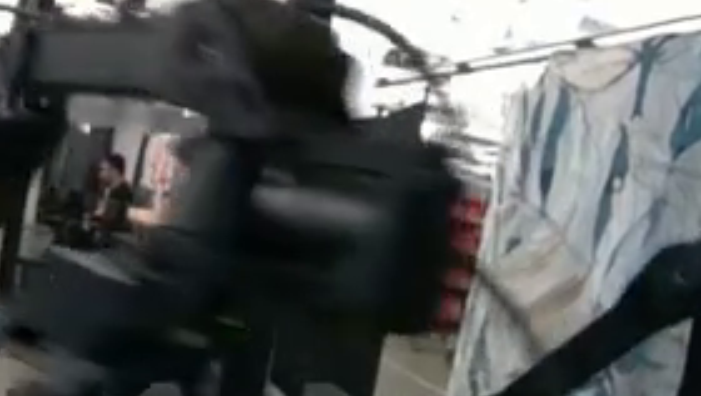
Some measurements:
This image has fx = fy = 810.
What's the depth to pixel (276, 88)? Reply in plain English.
Answer: Around 14.0in.
Tell me the distance from the camera to pixel (194, 23). Reply in plain English.
Answer: It's about 14.2in away.
Depth to pixel (276, 38), please. Reply in plain English.
Answer: 14.2in, roughly.
Camera distance of pixel (694, 146)? Reply in plain English.
Answer: Roughly 80.2in.
